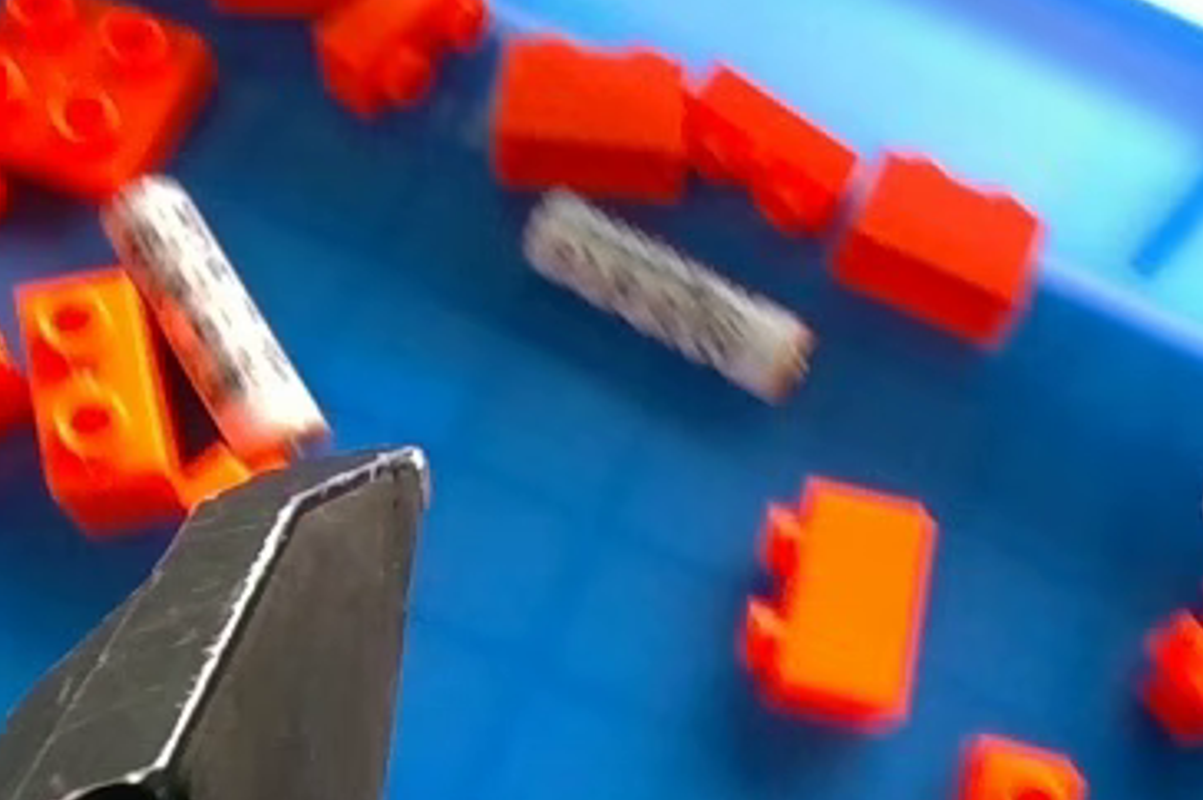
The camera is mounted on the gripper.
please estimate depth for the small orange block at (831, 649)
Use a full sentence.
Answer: The distance between the camera and the small orange block at (831, 649) comes out to 0.189 m.
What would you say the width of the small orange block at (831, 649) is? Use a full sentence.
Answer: To fit around the small orange block at (831, 649), the fingers should spread 0.022 m.
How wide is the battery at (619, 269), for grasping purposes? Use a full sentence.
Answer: The span of the battery at (619, 269) from edge to edge is 0.013 m.
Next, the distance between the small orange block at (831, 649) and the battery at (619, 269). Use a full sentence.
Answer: The 3D distance between the small orange block at (831, 649) and the battery at (619, 269) comes to 0.069 m.
